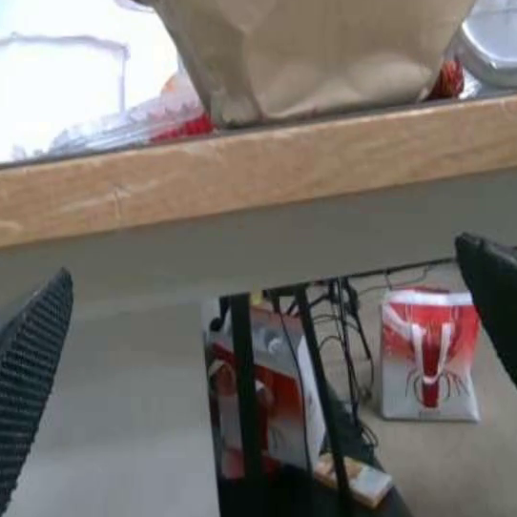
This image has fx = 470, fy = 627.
How wide is the bag @ (430, 327) from the gripper's point of view?
about 27.2 centimetres
When you look at this picture and think about how far things are from the camera, which would you say is nearer, the bag @ (430, 327) or the tan bowl @ (316, 3)?
the tan bowl
